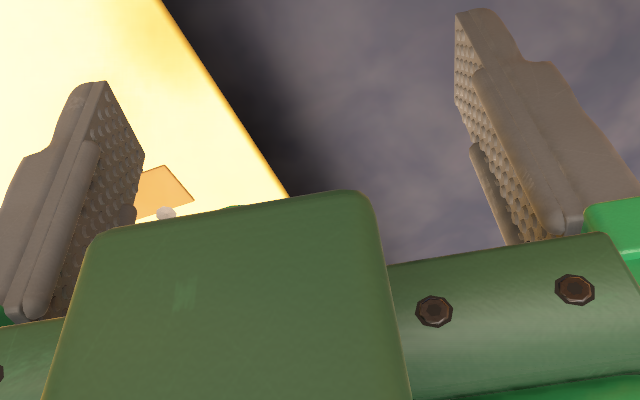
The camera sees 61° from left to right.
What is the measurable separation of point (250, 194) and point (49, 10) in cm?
9.5

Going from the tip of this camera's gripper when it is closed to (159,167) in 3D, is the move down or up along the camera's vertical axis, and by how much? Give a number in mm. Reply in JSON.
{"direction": "down", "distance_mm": 19}

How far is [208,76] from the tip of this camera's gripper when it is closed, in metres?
0.04

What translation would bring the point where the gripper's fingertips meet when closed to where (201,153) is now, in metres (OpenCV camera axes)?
(-0.035, 0.014, 0.048)

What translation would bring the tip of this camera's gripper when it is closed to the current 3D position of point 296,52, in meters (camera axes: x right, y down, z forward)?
(0.000, -0.026, 0.058)

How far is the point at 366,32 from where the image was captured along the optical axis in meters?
0.21

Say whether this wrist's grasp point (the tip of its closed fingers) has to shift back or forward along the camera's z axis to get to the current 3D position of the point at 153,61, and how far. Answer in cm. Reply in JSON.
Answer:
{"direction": "forward", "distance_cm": 1.9}

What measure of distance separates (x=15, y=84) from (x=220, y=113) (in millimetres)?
67

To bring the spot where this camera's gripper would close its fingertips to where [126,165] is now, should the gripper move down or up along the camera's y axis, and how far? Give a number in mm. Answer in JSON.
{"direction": "down", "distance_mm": 22}

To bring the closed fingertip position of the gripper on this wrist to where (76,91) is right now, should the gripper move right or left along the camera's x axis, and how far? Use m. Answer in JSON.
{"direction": "left", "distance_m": 0.056}

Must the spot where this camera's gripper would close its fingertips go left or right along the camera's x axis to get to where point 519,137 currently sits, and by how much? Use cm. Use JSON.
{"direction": "right", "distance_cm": 4.8}

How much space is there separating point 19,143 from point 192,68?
7.4cm

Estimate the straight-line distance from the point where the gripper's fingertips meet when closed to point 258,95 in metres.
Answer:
0.07

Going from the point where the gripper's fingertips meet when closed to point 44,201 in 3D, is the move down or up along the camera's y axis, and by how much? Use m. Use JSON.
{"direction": "down", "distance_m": 0.032}

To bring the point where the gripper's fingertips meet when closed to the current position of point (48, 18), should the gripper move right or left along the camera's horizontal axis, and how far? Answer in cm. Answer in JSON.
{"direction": "left", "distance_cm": 7.2}

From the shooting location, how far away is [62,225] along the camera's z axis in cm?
11.0

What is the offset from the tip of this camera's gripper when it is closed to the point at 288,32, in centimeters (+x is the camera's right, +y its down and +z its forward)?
(-0.3, -3.2, 5.2)

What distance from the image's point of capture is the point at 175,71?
0.18m

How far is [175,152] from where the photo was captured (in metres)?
0.20

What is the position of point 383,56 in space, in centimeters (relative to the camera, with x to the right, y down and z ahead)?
(2.6, -5.8, 21.7)
